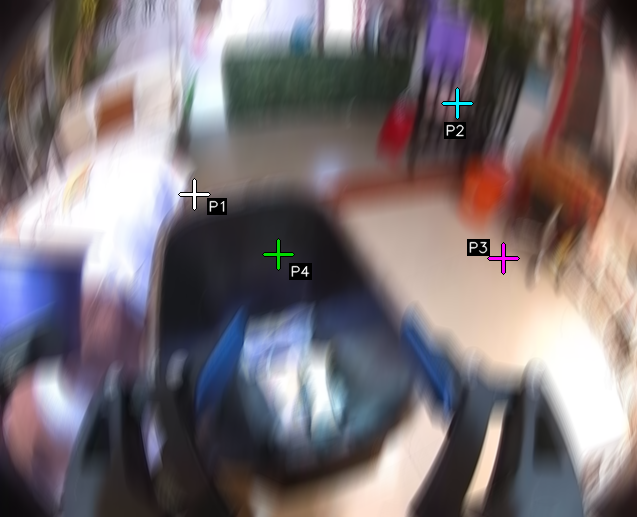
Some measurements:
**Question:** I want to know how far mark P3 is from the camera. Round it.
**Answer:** 107 centimetres

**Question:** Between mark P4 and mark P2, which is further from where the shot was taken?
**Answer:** Mark P2

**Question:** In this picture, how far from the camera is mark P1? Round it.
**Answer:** 111 centimetres

